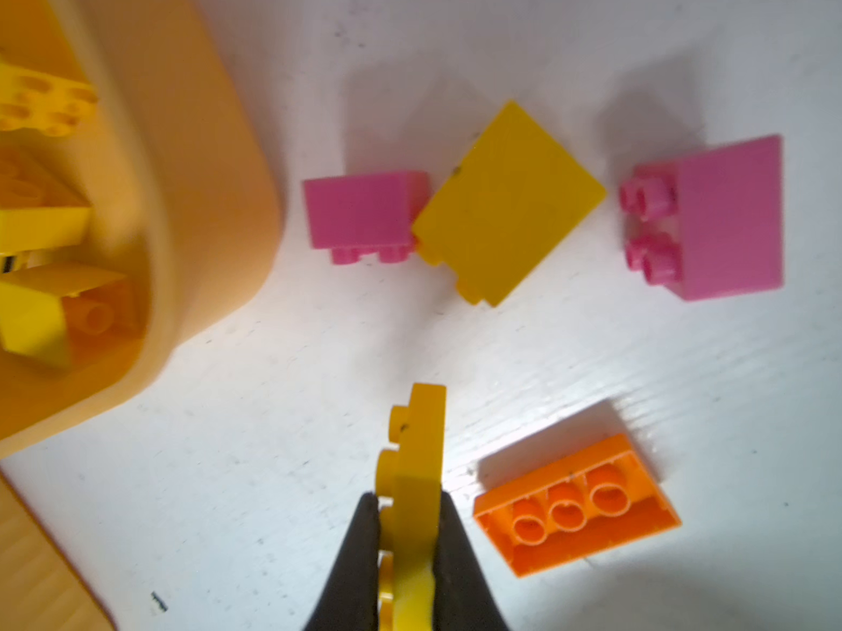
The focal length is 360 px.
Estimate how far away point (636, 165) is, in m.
0.107
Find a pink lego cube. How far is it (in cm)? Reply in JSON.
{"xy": [706, 201], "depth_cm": 8.1}
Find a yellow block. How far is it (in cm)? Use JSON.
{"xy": [520, 192], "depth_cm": 9.0}
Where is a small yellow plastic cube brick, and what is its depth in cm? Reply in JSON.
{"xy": [64, 306], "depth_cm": 14.5}
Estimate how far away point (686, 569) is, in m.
0.139
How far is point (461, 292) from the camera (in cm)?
10.6
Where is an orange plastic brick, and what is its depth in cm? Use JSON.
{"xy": [592, 502], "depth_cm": 12.8}
